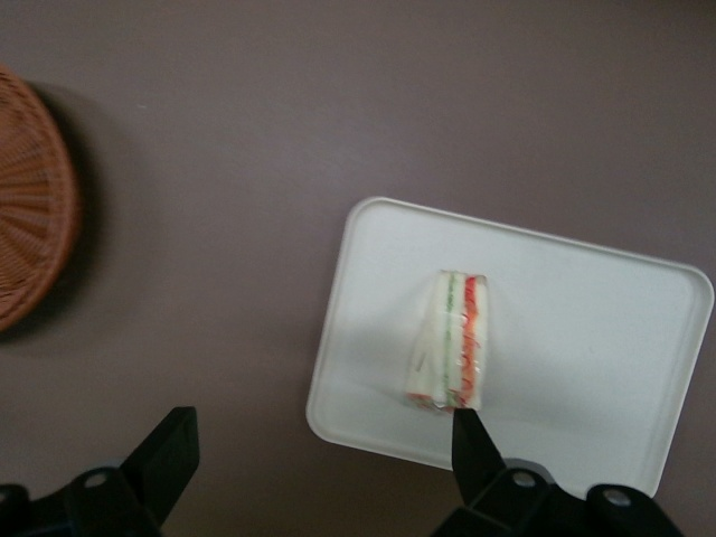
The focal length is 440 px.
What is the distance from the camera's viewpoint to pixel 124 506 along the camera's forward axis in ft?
0.300

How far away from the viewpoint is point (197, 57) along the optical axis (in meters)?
0.447

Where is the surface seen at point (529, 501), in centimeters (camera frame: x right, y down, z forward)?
(3.7, 5.0, 9.5)

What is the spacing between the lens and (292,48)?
0.442 meters

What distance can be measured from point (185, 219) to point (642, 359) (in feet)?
1.639

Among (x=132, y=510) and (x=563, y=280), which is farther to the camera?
(x=563, y=280)

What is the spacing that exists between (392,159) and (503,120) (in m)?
0.119

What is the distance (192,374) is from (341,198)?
0.820 feet

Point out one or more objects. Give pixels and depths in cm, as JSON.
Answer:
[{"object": "flat cream rectangular tray", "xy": [593, 358], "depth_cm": 44.7}, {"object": "pale triangular sandwich", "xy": [450, 352], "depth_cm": 38.2}, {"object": "round reddish-brown wicker basket", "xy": [28, 214], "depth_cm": 45.3}]

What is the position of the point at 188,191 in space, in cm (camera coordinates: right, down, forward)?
(-18.3, -8.7, 45.8)

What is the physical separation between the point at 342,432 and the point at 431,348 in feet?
0.495

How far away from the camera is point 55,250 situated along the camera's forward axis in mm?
413

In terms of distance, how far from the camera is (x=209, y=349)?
470 mm

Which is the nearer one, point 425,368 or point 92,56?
point 425,368

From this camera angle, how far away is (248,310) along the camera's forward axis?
46.4 centimetres

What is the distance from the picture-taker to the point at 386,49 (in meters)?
0.437

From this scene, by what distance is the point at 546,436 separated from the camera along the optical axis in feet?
1.493
